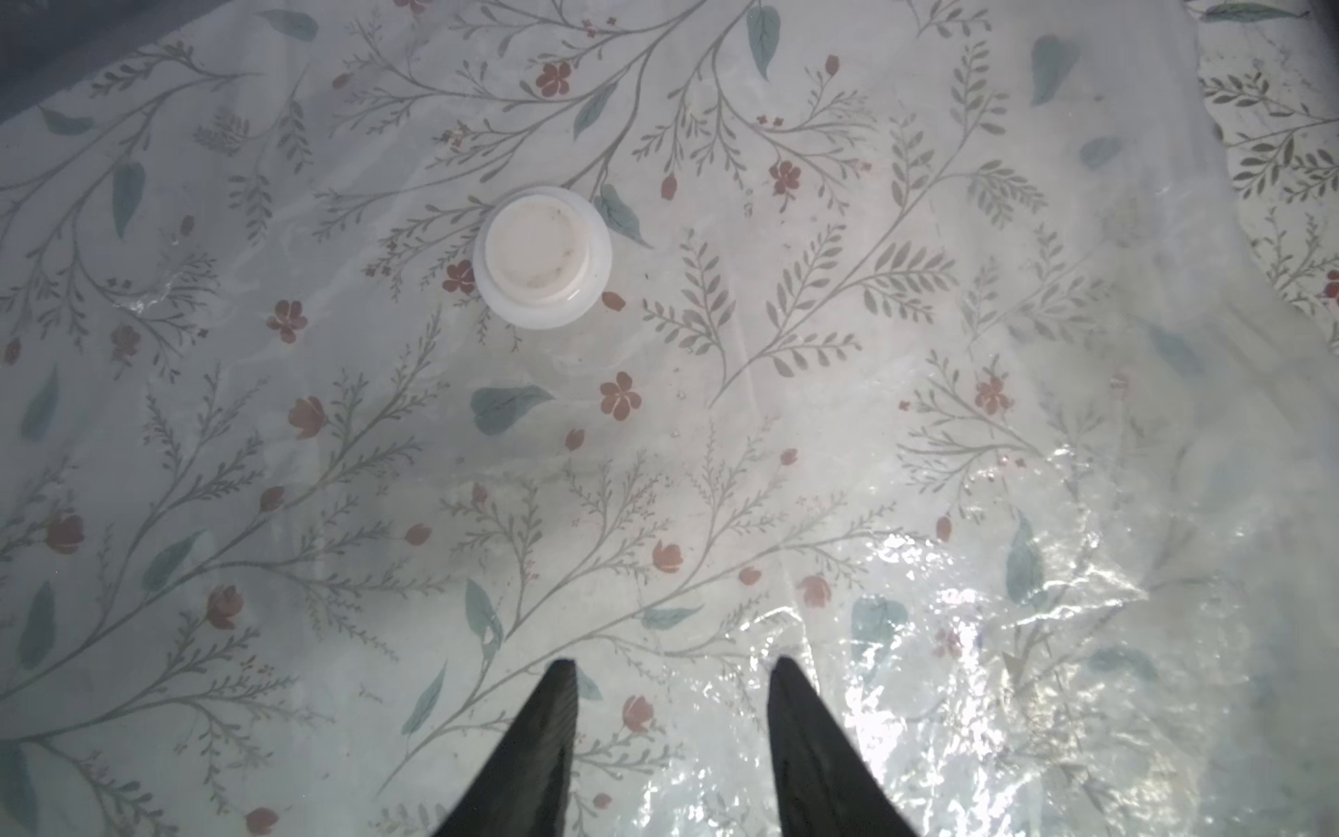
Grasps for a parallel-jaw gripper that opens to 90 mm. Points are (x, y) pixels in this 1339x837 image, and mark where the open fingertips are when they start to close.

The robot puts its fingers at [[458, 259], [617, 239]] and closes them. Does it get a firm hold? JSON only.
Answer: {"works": true}

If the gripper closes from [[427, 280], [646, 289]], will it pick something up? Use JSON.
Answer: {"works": true}

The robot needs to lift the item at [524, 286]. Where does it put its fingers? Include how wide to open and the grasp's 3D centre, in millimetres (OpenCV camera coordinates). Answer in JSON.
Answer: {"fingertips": [[462, 311], [612, 202]], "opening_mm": 72, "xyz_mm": [-52, -59, 187]}

